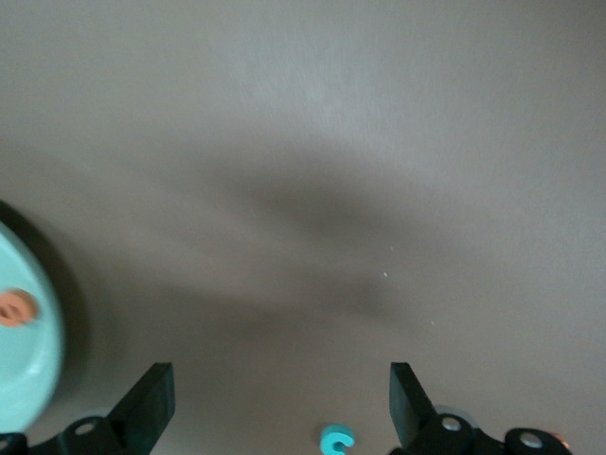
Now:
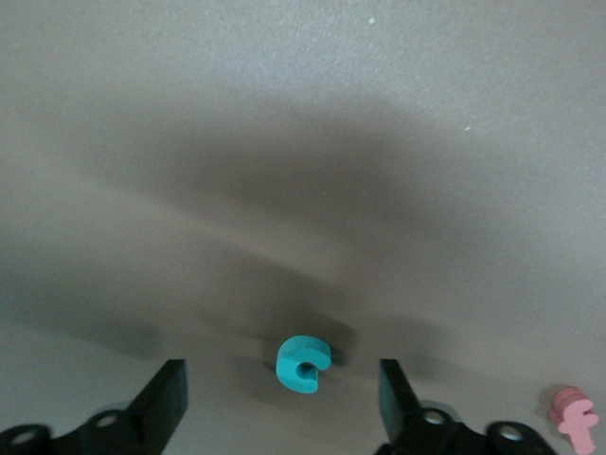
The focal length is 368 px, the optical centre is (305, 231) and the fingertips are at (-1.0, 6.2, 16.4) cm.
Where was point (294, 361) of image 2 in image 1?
[331, 440]
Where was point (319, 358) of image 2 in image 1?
[347, 439]
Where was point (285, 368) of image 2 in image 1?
[326, 444]
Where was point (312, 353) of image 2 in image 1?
[343, 436]
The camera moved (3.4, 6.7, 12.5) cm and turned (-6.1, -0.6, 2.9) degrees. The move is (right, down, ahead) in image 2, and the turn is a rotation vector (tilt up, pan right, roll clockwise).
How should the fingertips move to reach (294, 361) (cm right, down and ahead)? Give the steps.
In image 1: (331, 440)
Lens distortion: small
With the camera's turn undone = (331, 440) rotated by (6.1, 0.6, -2.9) degrees = (342, 390)
Shift in x = 342 - 294 = 48 px
Pixels from centre = 342 - 305 = 37 px
Depth = (focal length * move right - pixels from centre * move ahead) / shift = (368 * 3.4 - 37 * 12.5) / 48 = (1251.2 - 462.5) / 48 = 788.7 / 48 = 16.4 cm
Right of the camera = (x - centre x) * depth / focal length = (294 - 305) * 16.4 / 368 = -0.5 cm
Down from the camera = (y - centre y) * depth / focal length = (361 - 231) * 16.4 / 368 = 5.8 cm
From the fingertips = (right, down, depth) - fingertips = (-0.5, 5.8, 16.4) - (-1.0, 6.2, 16.4) = (0.5, -0.4, 0.0) cm
Is that point where the fingertips would close? yes
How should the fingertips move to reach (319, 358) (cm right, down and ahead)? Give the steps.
In image 1: (347, 439)
Lens distortion: small
With the camera's turn undone = (347, 439) rotated by (6.1, 0.6, -2.9) degrees = (358, 388)
Shift in x = 358 - 319 = 39 px
Pixels from centre = 358 - 305 = 53 px
Depth = (focal length * move right - pixels from centre * move ahead) / shift = (368 * 3.4 - 53 * 12.5) / 39 = (1251.2 - 662.5) / 39 = 588.7 / 39 = 15.1 cm
Right of the camera = (x - centre x) * depth / focal length = (319 - 305) * 15.1 / 368 = 0.6 cm
Down from the camera = (y - centre y) * depth / focal length = (358 - 231) * 15.1 / 368 = 5.2 cm
From the fingertips = (right, down, depth) - fingertips = (0.6, 5.2, 15.1) - (-1.0, 6.2, 16.4) = (1.6, -1.0, -1.3) cm
Is that point where the fingertips would close? maybe
